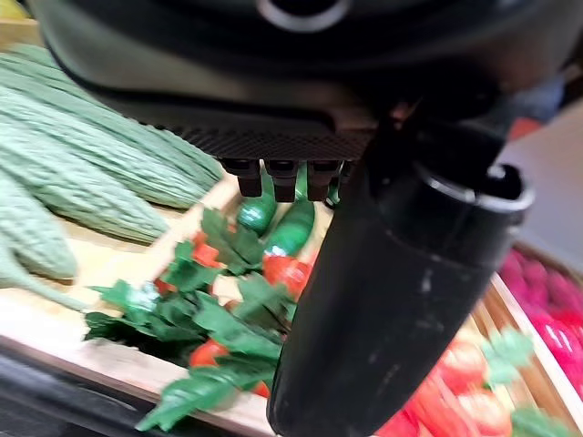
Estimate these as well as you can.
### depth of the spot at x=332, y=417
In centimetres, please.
7.7 centimetres.

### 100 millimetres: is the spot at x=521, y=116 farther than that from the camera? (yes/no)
No.

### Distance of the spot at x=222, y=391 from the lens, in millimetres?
132 millimetres.

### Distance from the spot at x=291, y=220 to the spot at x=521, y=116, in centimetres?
26.4 centimetres.

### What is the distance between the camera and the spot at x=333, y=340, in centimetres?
7.0 centimetres.

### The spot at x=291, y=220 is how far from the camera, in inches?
12.2 inches.

